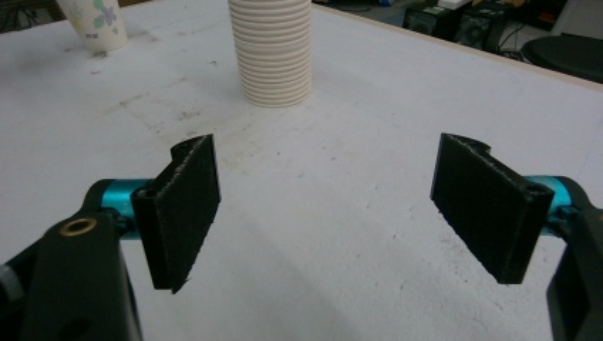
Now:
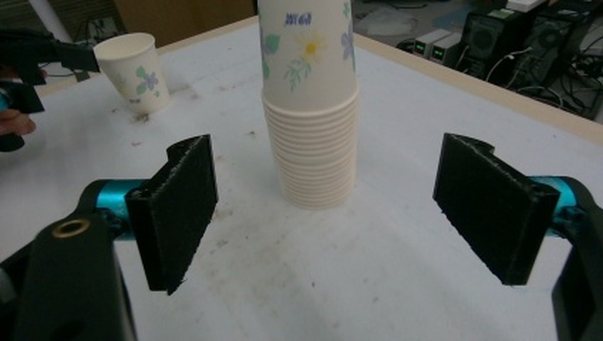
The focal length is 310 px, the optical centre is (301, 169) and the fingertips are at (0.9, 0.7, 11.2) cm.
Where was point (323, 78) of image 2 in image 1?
out of view
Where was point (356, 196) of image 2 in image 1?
[314, 98]
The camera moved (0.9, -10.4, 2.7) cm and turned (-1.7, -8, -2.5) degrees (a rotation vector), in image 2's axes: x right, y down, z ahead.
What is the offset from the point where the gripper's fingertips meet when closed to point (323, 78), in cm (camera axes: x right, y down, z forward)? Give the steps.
Match in image 1: out of view, so can't triangulate
Estimated depth ≈ 19.2 cm
Right of the camera = (x - centre x) × depth / focal length = (323 - 301) × 19.2 / 310 = 1.4 cm
Down from the camera = (y - centre y) × depth / focal length = (78 - 169) × 19.2 / 310 = -5.6 cm
From the fingertips = (right, down, depth) - fingertips = (1.4, -5.6, 19.2) - (0.9, 0.7, 11.2) = (0.5, -6.3, 8.0) cm
Between the fingers? no
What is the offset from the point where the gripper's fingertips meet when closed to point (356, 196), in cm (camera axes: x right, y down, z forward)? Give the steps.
Match in image 1: (314, 98)
Lens distortion: small
With the camera's turn undone = (314, 98) rotated by (1.7, 8, 2.5) degrees = (362, 89)
Disparity in y = 89 - 196 = -107 px
Pixels from centre = 89 - 169 = -80 px
Depth = (focal length × move down - pixels from centre × move ahead) / disparity = (310 × (-10.4) - (-80) × 2.7) / (-107) = (-3224 - (-216)) / (-107) = -3008 / (-107) = 28.1 cm
Right of the camera = (x - centre x) × depth / focal length = (356 - 301) × 28.1 / 310 = 5.0 cm
Down from the camera = (y - centre y) × depth / focal length = (196 - 169) × 28.1 / 310 = 2.4 cm
From the fingertips = (right, down, depth) - fingertips = (5.0, 2.4, 28.1) - (0.9, 0.7, 11.2) = (4.1, 1.7, 16.9) cm
Between the fingers? no
